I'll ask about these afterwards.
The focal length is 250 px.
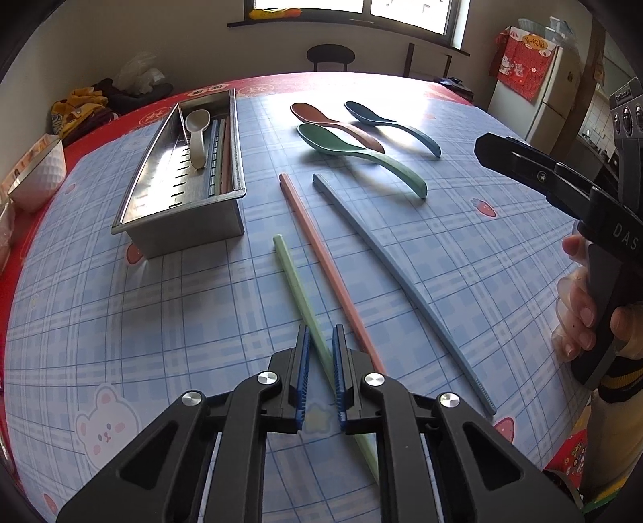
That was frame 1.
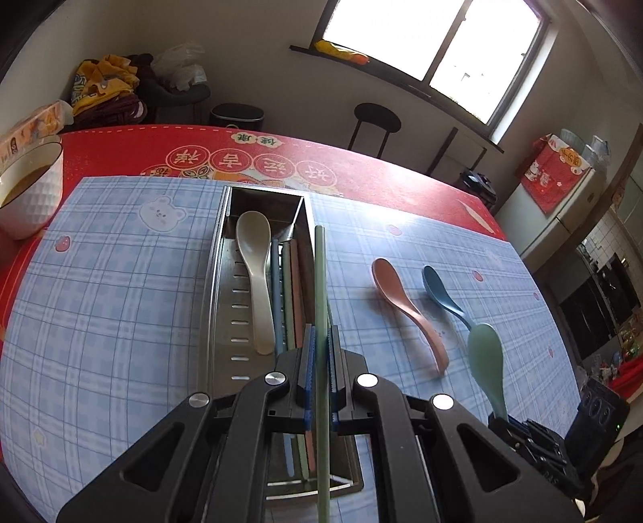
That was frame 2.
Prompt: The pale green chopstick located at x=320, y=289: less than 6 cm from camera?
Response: Nope

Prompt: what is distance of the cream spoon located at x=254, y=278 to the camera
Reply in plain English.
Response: The z-distance from the camera to the cream spoon located at x=254, y=278 is 20.9 cm.

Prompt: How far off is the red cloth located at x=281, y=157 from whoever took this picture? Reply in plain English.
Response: The photo places the red cloth located at x=281, y=157 at a depth of 40.2 cm.

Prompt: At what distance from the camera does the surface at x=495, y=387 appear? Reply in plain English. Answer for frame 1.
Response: The surface at x=495, y=387 sits 11.3 cm from the camera.

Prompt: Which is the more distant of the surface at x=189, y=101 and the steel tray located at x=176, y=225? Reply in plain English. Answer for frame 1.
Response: For the surface at x=189, y=101 versus the steel tray located at x=176, y=225, the deeper object is the surface at x=189, y=101.

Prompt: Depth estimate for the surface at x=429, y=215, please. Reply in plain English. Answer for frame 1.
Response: The depth at the surface at x=429, y=215 is 19.2 cm.

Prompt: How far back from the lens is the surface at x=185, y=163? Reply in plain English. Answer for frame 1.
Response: The camera sees the surface at x=185, y=163 at a depth of 22.6 cm.

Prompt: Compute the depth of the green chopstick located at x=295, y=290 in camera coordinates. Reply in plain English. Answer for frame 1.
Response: The green chopstick located at x=295, y=290 is at a depth of 14.5 cm.

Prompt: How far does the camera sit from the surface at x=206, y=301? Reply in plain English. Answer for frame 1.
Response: The range from the camera to the surface at x=206, y=301 is 13.9 cm.

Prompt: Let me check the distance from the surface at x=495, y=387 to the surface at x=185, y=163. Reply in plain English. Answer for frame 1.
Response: The direct distance between the surface at x=495, y=387 and the surface at x=185, y=163 works out to 34.0 cm.

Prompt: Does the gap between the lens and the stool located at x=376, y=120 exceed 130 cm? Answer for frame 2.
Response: Nope

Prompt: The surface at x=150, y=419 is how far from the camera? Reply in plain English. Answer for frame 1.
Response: Relative to the camera, the surface at x=150, y=419 sits at a depth of 9.5 cm.

